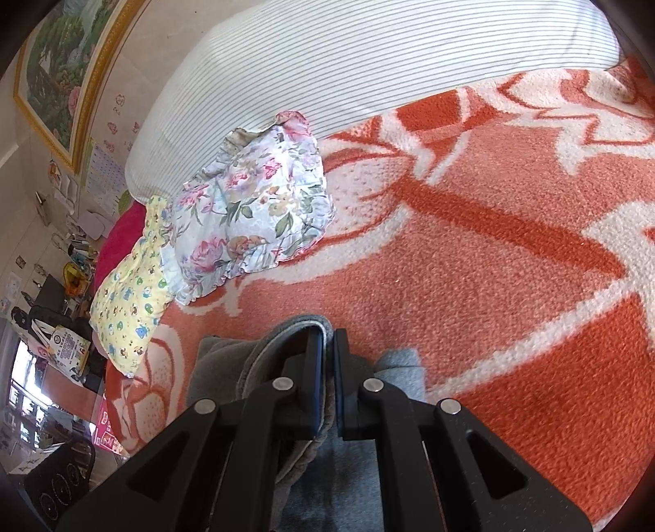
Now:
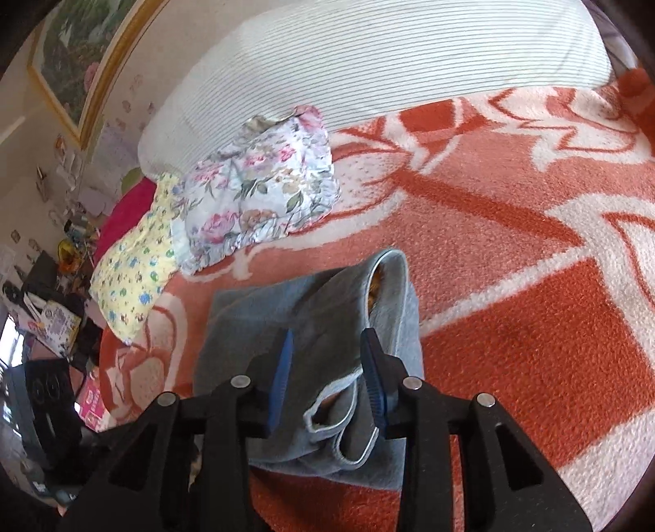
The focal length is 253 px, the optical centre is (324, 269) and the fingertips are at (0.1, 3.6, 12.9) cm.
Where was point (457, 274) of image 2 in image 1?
[478, 326]
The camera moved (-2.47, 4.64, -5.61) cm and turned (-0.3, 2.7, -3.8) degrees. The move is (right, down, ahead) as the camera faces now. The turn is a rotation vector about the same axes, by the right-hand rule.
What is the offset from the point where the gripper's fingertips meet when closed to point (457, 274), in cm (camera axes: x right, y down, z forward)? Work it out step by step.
In image 1: (478, 326)
Lens distortion: too large to triangulate
Depth ≈ 23.2 cm
Right of the camera ≈ 13.6 cm
Down from the camera ≈ 0.5 cm
From the fingertips = (right, down, depth) − fingertips = (13.6, 0.5, 23.2) − (0.1, 3.6, 12.9) = (13.5, -3.1, 10.3) cm
Would the fingertips close on that exact spot? no
